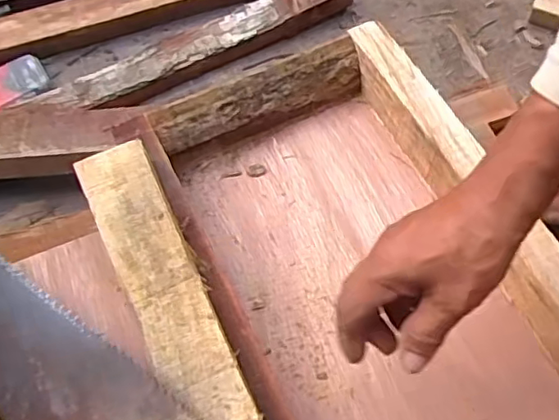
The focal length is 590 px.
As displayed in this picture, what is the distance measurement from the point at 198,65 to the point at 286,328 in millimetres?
412

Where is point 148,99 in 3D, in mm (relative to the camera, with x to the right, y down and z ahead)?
(-173, -146, 782)

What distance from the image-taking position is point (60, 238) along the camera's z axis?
65.4 cm

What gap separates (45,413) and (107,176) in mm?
186

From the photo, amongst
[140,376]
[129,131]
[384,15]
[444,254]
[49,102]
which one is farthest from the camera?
[384,15]

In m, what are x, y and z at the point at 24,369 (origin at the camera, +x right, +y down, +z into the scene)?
(-0.185, 0.116, 0.429)

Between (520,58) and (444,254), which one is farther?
(520,58)

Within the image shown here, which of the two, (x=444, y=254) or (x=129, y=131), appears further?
(x=129, y=131)

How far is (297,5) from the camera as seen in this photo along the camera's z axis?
81.2 cm

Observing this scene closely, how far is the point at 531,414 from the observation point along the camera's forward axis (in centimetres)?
48.8

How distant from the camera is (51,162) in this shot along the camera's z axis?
2.191 ft

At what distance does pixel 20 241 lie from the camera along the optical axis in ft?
2.13

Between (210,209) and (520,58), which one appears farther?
(520,58)

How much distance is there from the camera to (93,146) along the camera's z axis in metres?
0.67

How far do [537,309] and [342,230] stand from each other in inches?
7.20

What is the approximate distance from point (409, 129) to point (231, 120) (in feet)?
0.57

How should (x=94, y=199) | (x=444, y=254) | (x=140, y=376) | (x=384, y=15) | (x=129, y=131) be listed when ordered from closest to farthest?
(x=444, y=254), (x=140, y=376), (x=94, y=199), (x=129, y=131), (x=384, y=15)

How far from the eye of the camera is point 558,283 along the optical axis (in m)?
0.48

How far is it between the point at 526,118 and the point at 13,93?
2.214 ft

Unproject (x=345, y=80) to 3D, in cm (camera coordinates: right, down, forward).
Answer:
(6.9, -13.5, 62.1)

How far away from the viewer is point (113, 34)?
83.7cm

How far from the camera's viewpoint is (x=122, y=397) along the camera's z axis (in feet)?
1.30

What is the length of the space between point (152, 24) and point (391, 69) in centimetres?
41.2
